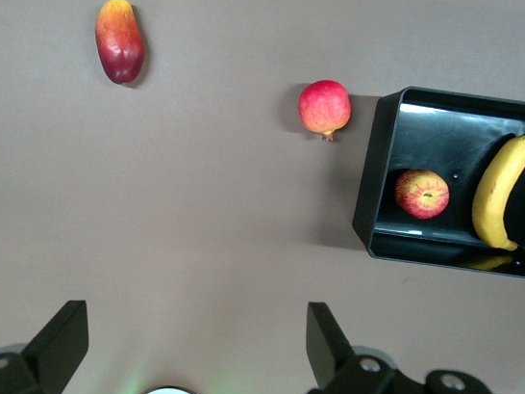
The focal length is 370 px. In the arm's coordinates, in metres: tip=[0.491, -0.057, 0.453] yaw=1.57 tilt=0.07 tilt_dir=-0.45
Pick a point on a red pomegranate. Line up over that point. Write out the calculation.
Red pomegranate: pixel (325, 108)
Going straight down, the gripper lands at: (222, 176)
Offset right in the picture ~ 0.149 m
Offset up in the picture ~ 0.105 m
Picture right, in the arm's axes = (cos(yaw), sin(yaw)) = (cos(1.57), sin(1.57)) = (0.001, 1.000)
Picture up, in the arm's axes = (-sin(yaw), cos(yaw)) = (-1.000, 0.001)
Move = offset right * picture right + offset up * picture up = 0.149 * (0.001, 1.000) + 0.105 * (-1.000, 0.001) = (-0.105, 0.149) m
Goal = tip + move = (0.491, -0.057) + (-0.105, 0.149) = (0.386, 0.092) m
Distance to move = sqrt((-0.105)**2 + 0.149**2) = 0.182 m
Lined up already (within 0.02 m)? 0.182 >= 0.02, so no
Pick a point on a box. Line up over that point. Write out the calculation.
Box: pixel (376, 186)
Going straight down, the gripper lands at: (222, 176)
Offset right in the picture ~ 0.223 m
Offset up in the picture ~ -0.007 m
Picture right, in the arm's axes = (cos(yaw), sin(yaw)) = (cos(1.57), sin(1.57)) = (0.001, 1.000)
Picture up, in the arm's axes = (-sin(yaw), cos(yaw)) = (-1.000, 0.001)
Move = offset right * picture right + offset up * picture up = 0.223 * (0.001, 1.000) + (-0.007) * (-1.000, 0.001) = (0.007, 0.223) m
Goal = tip + move = (0.491, -0.057) + (0.007, 0.223) = (0.498, 0.166) m
Distance to move = sqrt(0.007**2 + 0.223**2) = 0.223 m
Lined up already (within 0.02 m)? 0.223 >= 0.02, so no
